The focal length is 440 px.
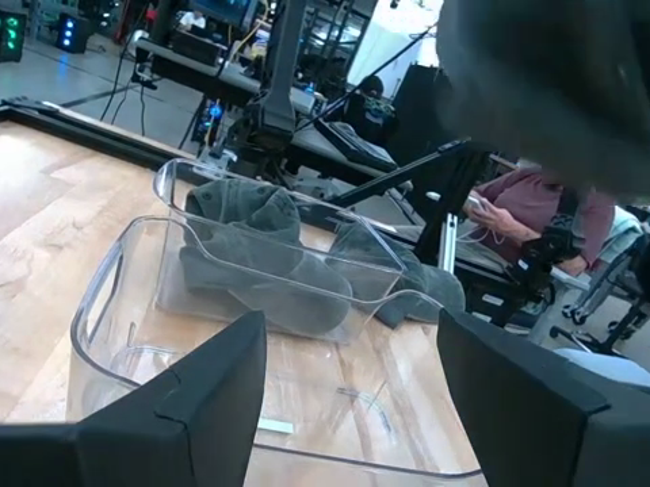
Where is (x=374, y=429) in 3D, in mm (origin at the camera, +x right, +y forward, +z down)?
(41, 364, 155)

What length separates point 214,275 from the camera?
0.352 meters

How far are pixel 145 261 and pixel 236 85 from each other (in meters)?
0.917

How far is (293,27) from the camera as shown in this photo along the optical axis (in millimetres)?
684

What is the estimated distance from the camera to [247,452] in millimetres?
84

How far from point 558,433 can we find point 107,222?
51.9 centimetres

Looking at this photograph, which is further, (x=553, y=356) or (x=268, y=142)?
(x=268, y=142)

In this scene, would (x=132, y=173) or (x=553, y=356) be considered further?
(x=132, y=173)

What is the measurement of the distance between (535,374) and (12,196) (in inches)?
21.47

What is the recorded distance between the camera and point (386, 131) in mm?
3246

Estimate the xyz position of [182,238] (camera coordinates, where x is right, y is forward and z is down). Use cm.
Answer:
(-10.7, 32.3, -0.4)

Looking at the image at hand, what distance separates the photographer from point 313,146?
1.177m

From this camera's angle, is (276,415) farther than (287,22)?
No

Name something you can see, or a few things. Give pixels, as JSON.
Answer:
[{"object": "person", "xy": [535, 203]}]

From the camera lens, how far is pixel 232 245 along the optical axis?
0.339 meters

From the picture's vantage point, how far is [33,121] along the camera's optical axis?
65.7 centimetres

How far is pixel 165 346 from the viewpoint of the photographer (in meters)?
0.350

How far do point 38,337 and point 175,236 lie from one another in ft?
0.399
